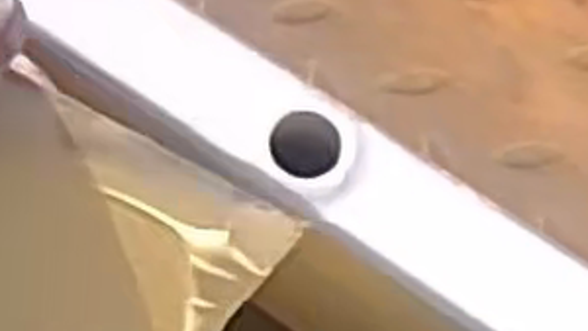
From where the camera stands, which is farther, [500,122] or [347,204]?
[500,122]

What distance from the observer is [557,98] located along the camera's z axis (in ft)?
1.655

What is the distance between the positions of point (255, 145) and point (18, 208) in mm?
90

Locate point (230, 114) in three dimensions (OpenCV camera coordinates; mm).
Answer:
(-20, -16, 432)

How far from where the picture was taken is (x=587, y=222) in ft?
1.608

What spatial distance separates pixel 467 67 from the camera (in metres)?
0.504

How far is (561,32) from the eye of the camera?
512mm

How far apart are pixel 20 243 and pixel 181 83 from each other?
0.090m

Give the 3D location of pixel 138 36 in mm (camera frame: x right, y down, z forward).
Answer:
(-49, -41, 439)

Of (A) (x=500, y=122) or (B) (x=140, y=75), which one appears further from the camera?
(A) (x=500, y=122)

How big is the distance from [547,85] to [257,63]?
0.120 metres

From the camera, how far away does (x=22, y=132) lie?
0.365m

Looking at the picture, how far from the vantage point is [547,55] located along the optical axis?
0.508m

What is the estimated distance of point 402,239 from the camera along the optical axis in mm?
425

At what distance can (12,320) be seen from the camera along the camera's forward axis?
369mm

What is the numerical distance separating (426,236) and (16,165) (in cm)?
13.1

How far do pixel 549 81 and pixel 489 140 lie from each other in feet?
0.104

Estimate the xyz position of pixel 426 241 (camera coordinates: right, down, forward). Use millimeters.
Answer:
(40, 23, 425)

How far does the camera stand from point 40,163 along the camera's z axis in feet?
1.199

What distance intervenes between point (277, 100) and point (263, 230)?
0.090m
